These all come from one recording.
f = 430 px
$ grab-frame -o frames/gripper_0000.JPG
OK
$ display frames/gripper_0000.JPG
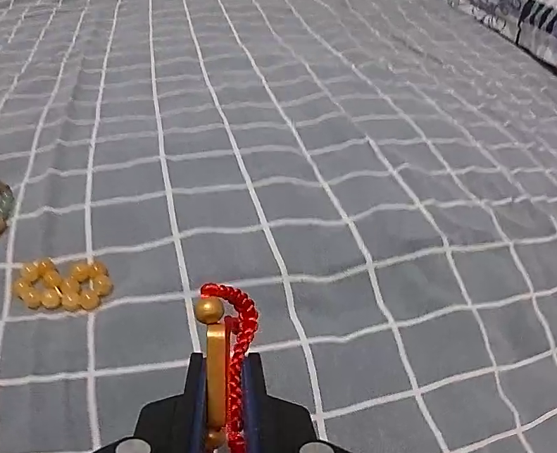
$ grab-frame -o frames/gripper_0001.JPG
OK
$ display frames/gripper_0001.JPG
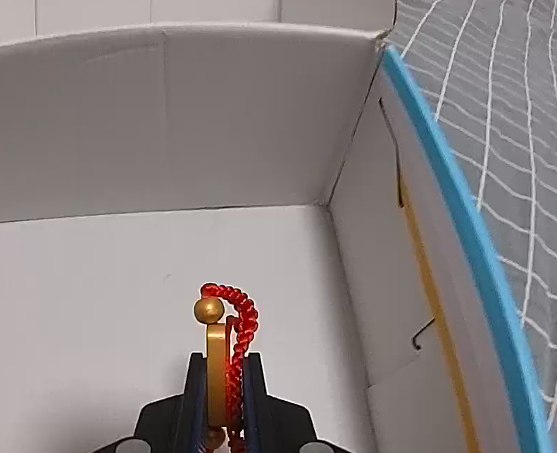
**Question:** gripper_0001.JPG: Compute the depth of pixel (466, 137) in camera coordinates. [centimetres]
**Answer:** 34.4

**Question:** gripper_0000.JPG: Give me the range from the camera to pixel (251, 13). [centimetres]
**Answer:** 53.5

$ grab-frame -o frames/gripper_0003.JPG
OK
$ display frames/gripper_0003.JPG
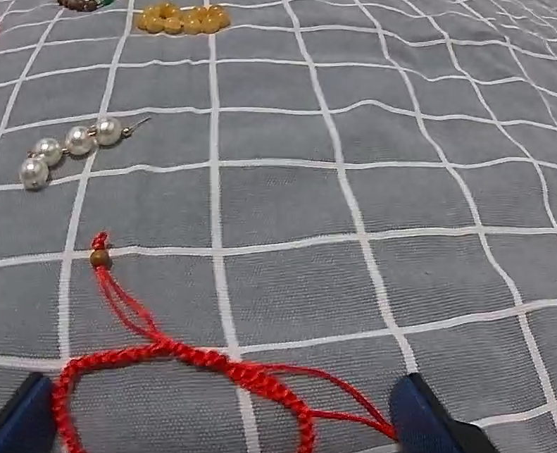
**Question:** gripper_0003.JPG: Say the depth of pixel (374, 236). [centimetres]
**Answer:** 15.0

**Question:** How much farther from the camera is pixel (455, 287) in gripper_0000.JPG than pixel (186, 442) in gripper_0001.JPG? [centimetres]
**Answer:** 15.0

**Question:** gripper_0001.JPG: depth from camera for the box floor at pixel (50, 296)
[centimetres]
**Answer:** 21.0

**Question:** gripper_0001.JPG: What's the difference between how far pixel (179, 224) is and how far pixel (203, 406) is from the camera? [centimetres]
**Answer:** 15.4

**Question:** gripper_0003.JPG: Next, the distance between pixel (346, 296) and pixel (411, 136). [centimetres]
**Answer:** 9.1

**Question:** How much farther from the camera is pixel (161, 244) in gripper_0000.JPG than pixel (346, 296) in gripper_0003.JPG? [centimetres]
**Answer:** 9.4

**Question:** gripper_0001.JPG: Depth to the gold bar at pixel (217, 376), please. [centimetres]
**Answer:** 10.1

